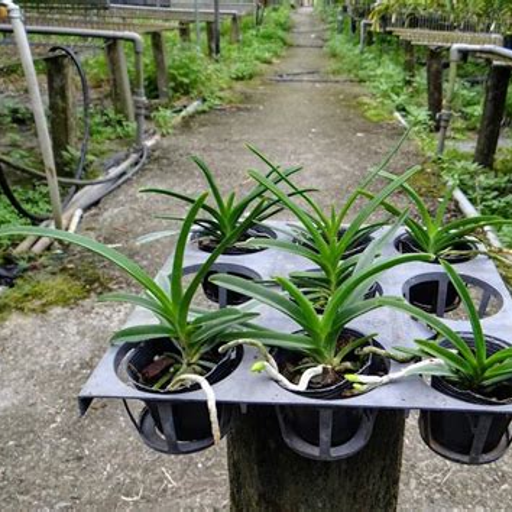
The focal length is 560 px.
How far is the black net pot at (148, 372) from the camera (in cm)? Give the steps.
Edge pixels: (127, 345), (225, 378)
Real size: about 17.2 cm
Size in pixels = sqrt((225 - 127)^2 + (378 - 345)^2) = 103 px
Distance = focal length * real size / size in pixels = 560 * 17.2 / 103 = 93.5 cm
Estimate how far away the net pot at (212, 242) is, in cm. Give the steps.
Edge pixels: (192, 242), (276, 238)
Real size: about 19.2 cm
Size in pixels = sqrt((276 - 192)^2 + (242 - 238)^2) = 84 px
Distance = focal length * real size / size in pixels = 560 * 19.2 / 84 = 128.0 cm
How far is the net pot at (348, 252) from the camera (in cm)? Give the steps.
Edge pixels: (295, 238), (366, 247)
Real size: about 15.8 cm
Size in pixels = sqrt((366 - 295)^2 + (247 - 238)^2) = 72 px
Distance = focal length * real size / size in pixels = 560 * 15.8 / 72 = 122.9 cm
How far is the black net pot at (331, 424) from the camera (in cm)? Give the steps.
Edge pixels: (277, 361), (389, 361)
Real size: about 18.6 cm
Size in pixels = 389 - 277 = 112 px
Distance = focal length * real size / size in pixels = 560 * 18.6 / 112 = 93.0 cm
